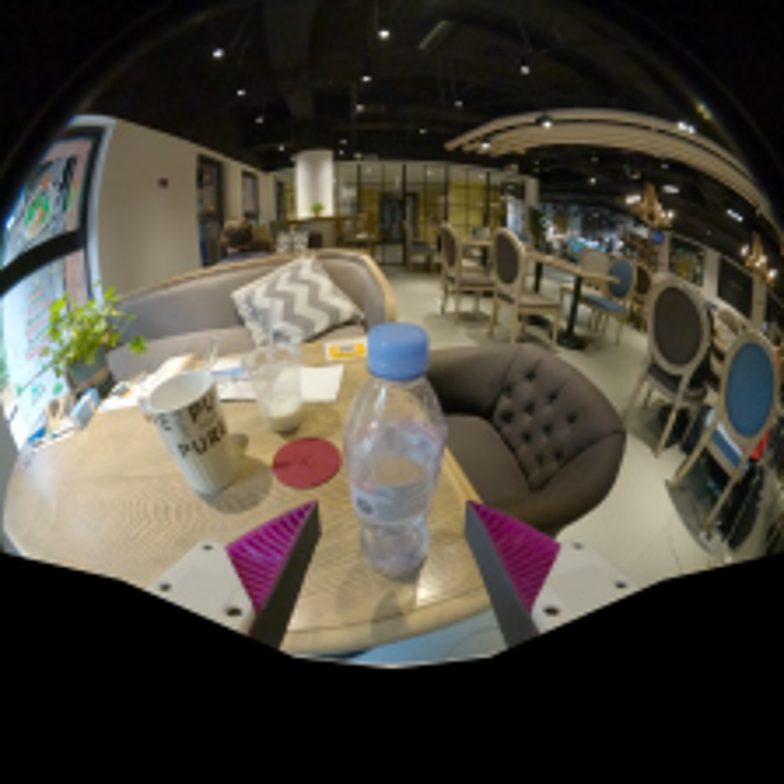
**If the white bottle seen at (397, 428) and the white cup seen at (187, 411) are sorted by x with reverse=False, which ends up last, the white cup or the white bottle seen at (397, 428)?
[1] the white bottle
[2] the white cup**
[1] the white bottle

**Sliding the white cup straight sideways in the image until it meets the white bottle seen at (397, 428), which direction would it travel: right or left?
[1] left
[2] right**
[2] right

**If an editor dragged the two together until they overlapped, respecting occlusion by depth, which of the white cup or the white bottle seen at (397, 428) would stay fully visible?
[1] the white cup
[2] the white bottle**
[2] the white bottle

